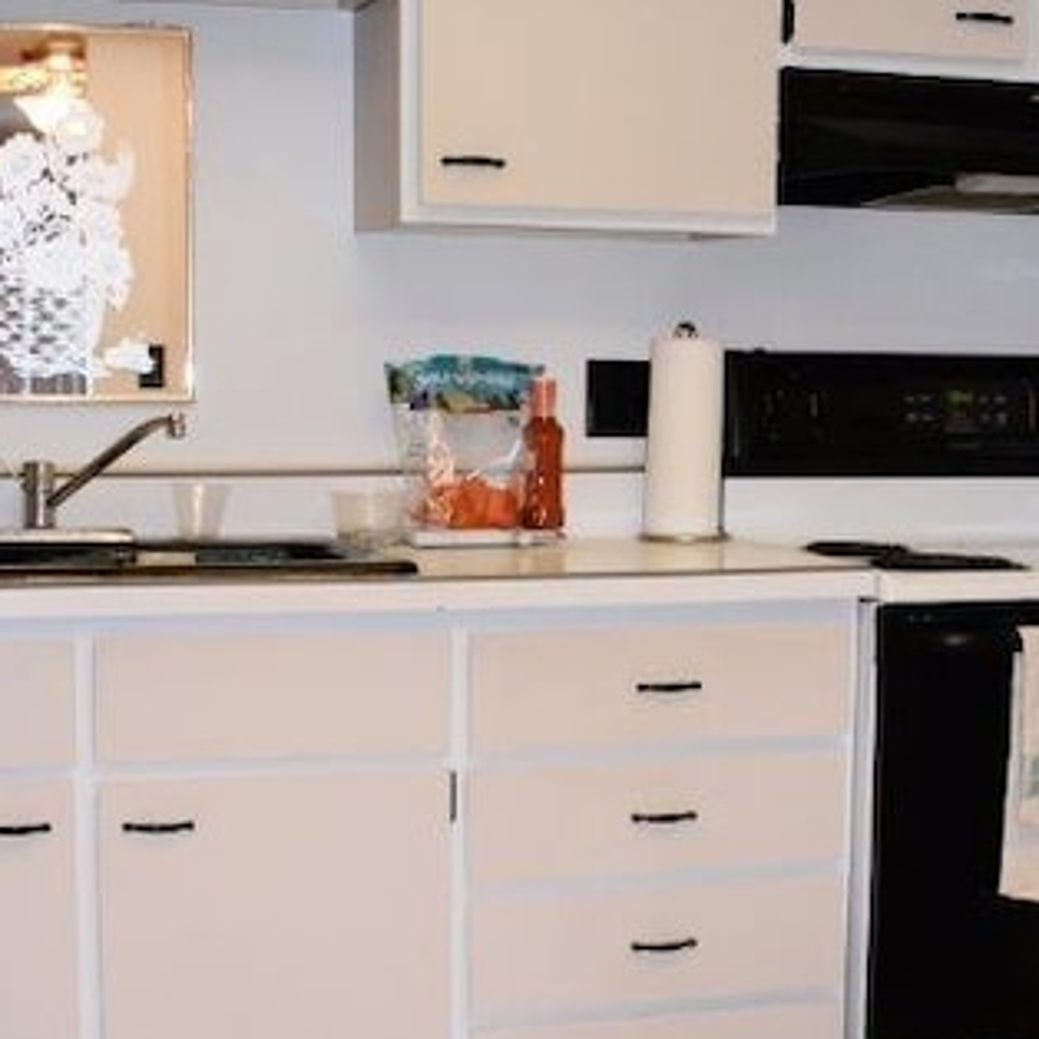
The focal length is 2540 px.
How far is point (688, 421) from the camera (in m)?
4.027
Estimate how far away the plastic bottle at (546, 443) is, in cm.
401.6
